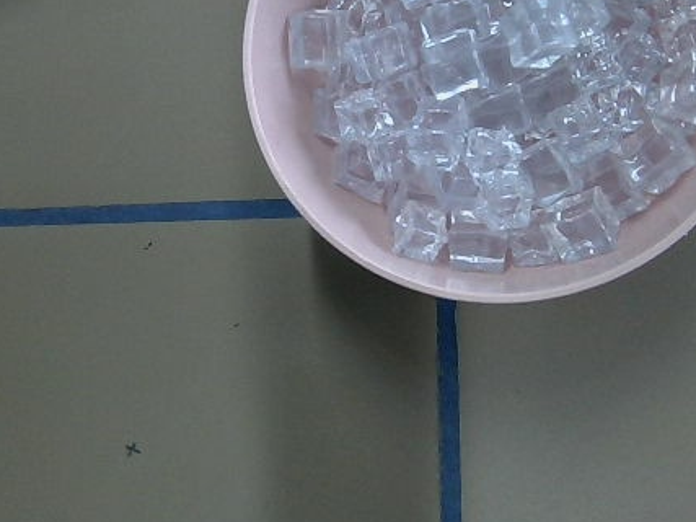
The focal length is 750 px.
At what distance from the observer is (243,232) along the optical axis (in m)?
0.399

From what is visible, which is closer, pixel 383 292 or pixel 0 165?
pixel 383 292

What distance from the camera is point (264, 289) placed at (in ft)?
1.297

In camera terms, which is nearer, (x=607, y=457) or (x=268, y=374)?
(x=607, y=457)

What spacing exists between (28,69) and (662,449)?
389 millimetres

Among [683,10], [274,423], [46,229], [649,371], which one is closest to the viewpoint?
[683,10]

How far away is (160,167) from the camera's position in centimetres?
41.0

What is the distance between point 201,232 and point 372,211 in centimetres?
11.5

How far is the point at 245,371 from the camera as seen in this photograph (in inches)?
15.58

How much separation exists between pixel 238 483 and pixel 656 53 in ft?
0.936

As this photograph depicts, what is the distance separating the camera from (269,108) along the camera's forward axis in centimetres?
31.0

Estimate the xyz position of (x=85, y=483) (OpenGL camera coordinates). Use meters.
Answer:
(-0.137, -0.116, -0.411)

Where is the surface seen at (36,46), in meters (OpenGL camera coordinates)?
(-0.176, 0.121, -0.428)

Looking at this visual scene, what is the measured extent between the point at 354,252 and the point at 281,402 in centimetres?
12.6

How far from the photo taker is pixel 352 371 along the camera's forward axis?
38.4 cm

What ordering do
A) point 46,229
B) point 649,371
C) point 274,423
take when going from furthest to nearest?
point 46,229, point 274,423, point 649,371

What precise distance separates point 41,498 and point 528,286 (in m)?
0.289

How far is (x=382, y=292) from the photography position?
0.383m

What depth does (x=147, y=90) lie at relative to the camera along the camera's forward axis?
413 mm

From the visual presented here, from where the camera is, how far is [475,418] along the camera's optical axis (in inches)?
14.62

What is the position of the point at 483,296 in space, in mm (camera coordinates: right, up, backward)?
(50, -13, -275)

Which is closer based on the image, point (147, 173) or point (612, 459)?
point (612, 459)

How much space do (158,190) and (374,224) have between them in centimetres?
14.1
